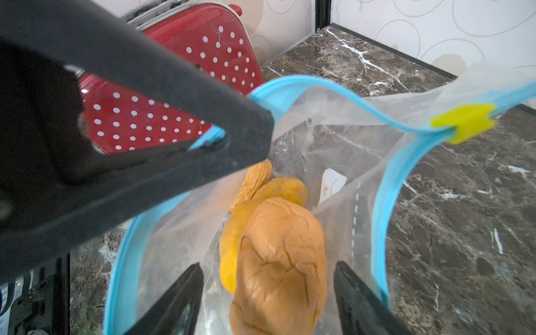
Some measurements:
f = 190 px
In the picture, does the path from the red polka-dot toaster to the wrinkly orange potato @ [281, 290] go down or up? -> Down
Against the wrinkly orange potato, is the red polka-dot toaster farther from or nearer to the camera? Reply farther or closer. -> Farther
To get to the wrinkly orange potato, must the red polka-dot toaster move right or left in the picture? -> Right
